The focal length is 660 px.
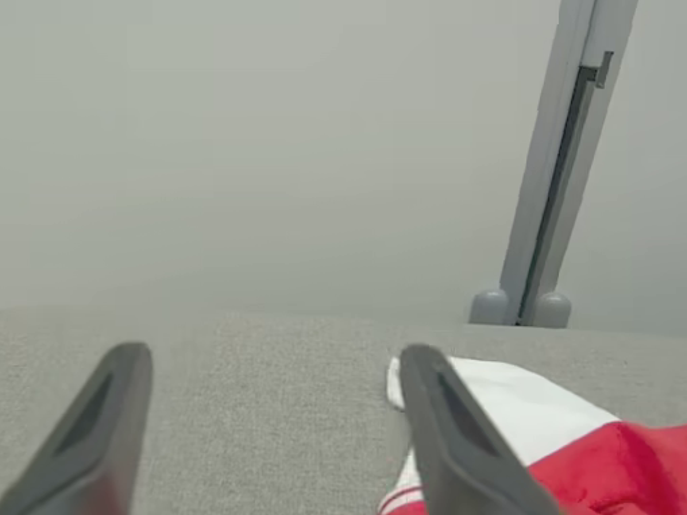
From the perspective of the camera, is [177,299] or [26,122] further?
[177,299]

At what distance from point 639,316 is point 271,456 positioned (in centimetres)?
61.6

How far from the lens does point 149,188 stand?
755 millimetres

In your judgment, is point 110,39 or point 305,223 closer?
point 110,39

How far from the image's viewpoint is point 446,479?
0.081 meters

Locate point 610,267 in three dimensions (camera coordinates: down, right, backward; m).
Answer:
(0.013, 0.303, -0.782)

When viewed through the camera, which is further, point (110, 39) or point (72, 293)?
point (72, 293)

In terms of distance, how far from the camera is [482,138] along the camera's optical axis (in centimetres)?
71.6

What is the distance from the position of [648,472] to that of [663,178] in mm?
528

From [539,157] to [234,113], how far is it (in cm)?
32.5

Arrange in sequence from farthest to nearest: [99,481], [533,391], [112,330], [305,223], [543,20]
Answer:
[305,223] → [543,20] → [112,330] → [533,391] → [99,481]

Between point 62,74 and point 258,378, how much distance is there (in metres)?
0.475

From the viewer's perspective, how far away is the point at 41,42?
68.9cm

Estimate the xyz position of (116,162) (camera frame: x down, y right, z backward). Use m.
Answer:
(-0.107, -0.257, -0.744)

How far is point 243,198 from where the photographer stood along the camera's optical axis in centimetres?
75.6

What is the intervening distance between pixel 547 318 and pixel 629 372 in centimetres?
39.3

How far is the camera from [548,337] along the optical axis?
472 mm

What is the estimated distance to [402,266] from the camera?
2.576ft

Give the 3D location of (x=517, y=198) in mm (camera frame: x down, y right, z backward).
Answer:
(-62, 187, -744)

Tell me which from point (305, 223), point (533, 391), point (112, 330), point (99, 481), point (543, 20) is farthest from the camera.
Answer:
point (305, 223)

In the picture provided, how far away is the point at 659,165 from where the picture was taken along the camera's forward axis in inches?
28.56

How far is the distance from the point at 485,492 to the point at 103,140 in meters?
0.733

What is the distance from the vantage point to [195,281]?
0.807m
